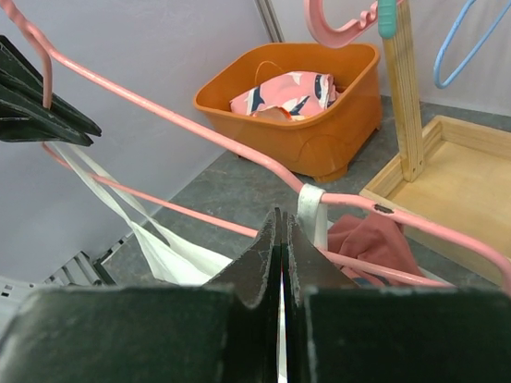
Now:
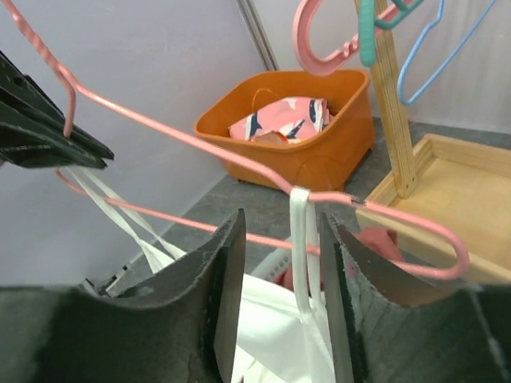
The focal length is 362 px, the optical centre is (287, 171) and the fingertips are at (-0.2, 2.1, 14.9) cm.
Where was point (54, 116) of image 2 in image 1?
[32, 84]
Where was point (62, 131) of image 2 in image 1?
[41, 102]
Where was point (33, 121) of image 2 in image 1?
[8, 89]
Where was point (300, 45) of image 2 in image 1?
[313, 12]
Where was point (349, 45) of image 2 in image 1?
[367, 15]
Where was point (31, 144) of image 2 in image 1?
[8, 116]
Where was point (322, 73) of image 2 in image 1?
[335, 45]
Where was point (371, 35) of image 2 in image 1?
[393, 3]
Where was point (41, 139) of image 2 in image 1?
[17, 110]
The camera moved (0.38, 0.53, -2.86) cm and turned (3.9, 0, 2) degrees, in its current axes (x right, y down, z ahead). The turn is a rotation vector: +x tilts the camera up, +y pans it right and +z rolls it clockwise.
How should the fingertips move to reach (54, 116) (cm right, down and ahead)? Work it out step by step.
In image 1: (32, 84)
Lens distortion: small
Without the rotation = (32, 84) rotated by (-3.9, 0, -2) degrees = (33, 118)
Shift in x = 33 - 54 = -21 px
Pixels from centre = 33 - 287 = -254 px
Depth = (focal length · move right - pixels from centre · move ahead) / shift = (362 · 0.38 - (-254) · (-2.86)) / (-21) = (137.56 - 726.44) / (-21) = -588.88 / (-21) = 28.0 cm
Right of the camera ≈ -18.2 cm
Down from the camera ≈ -4.3 cm
Offset = (right, down, depth) - fingertips = (-18.2, -4.3, 28.0) - (-0.2, 2.1, 14.9) = (-18.0, -6.4, 13.1) cm
If I closed now, would that point be between the fingertips? no
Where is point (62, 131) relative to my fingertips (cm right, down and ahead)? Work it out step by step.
In image 1: (41, 102)
Lens distortion: small
Without the rotation = (41, 102) rotated by (-3.9, 0, -2) degrees = (42, 136)
Shift in x = 42 - 62 = -20 px
Pixels from centre = 42 - 287 = -245 px
Depth = (focal length · move right - pixels from centre · move ahead) / shift = (362 · 0.38 - (-245) · (-2.86)) / (-20) = (137.56 - 700.7) / (-20) = -563.14 / (-20) = 28.2 cm
Right of the camera ≈ -17.8 cm
Down from the camera ≈ -3.1 cm
Offset = (right, down, depth) - fingertips = (-17.8, -3.1, 28.2) - (-0.2, 2.1, 14.9) = (-17.6, -5.2, 13.3) cm
If I closed now, would that point be between the fingertips? no
